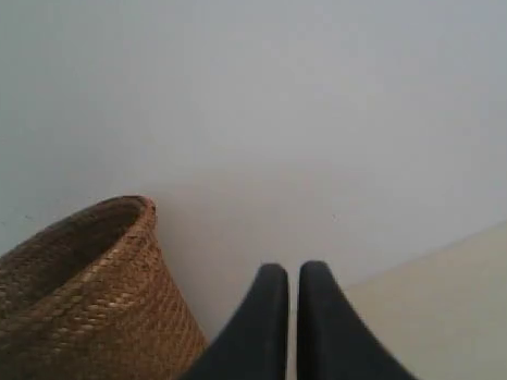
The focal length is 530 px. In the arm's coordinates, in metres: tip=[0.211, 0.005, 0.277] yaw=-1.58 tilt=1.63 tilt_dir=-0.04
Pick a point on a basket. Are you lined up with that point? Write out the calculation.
Basket: pixel (71, 331)
Spot straight below the gripper: below the image
Error right in the image ≈ -0.252 m
Error up in the image ≈ 0.286 m
Image right, in the arm's axes = (cos(yaw), sin(yaw)) = (cos(-1.58), sin(-1.58)) = (-0.009, -1.000)
Image up, in the arm's axes = (-sin(yaw), cos(yaw)) = (1.000, -0.009)
Move = error right × image right + error up × image up = -0.252 × (-0.009, -1.000) + 0.286 × (1.000, -0.009) = (0.288, 0.249) m
Target = tip + move = (0.211, 0.005) + (0.288, 0.249) = (0.499, 0.254) m
Length of the move = √(0.288² + 0.249²) = 0.381 m
Lined up (within 0.02 m)? 0.381 ≥ 0.02, so no
